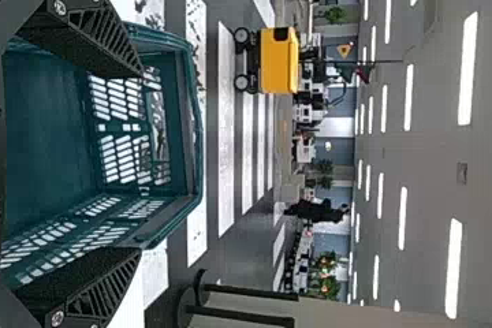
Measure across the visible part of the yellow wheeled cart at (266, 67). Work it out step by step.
Actual span ≈ 69.7 cm
Edges: (266, 29), (266, 92)
Apparent span = 92 − 29 = 63 px
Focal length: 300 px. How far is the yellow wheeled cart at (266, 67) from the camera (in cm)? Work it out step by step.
Depth = focal length × actual span / apparent span = 300 × 69.7 / 63 = 331.9 cm
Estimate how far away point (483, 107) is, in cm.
310.0
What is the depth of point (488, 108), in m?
3.004
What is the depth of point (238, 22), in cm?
361.9
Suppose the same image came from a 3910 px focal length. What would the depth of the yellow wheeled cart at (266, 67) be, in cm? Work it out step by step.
Depth = focal length × actual span / apparent span = 3910 × 69.7 / 63 = 4325.8 cm
